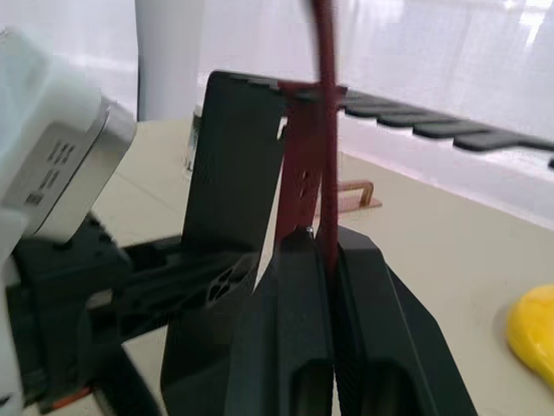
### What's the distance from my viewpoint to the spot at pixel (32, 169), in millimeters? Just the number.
93

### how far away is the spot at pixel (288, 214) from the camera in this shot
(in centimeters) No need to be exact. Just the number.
11

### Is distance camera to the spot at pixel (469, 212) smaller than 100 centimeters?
Yes.

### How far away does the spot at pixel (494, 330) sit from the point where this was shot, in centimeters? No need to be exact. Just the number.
32

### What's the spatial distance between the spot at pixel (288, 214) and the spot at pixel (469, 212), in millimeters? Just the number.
524

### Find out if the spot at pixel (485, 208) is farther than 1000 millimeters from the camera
No.

